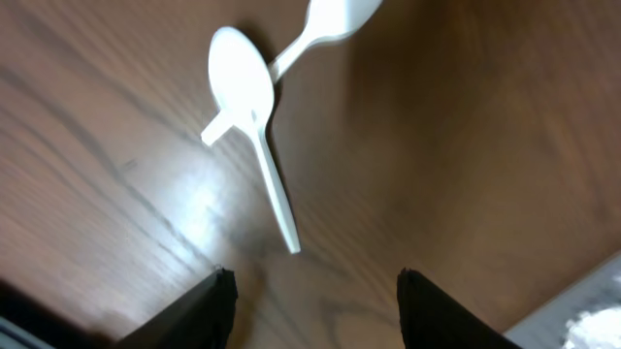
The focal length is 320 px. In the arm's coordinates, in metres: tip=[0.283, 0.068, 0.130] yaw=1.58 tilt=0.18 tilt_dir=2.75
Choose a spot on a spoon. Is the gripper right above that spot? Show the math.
Spoon: at (240, 81)
Spot straight below the gripper: (297, 165)
Gap right in the picture ≈ -0.035 m
Gap up in the picture ≈ 0.059 m
Picture right, in the arm's axes = (cos(yaw), sin(yaw)) = (cos(1.58), sin(1.58)) = (-0.009, 1.000)
Picture up, in the arm's axes = (-sin(yaw), cos(yaw)) = (-1.000, -0.009)
Move = gap right × picture right + gap up × picture up = -0.035 × (-0.009, 1.000) + 0.059 × (-1.000, -0.009) = (-0.059, -0.036) m
Goal = tip + move = (0.283, 0.068) + (-0.059, -0.036) = (0.224, 0.032) m
Distance to move = √((-0.059)² + (-0.036)²) = 0.069 m
Lined up (within 0.02 m)? 0.069 ≥ 0.02, so no
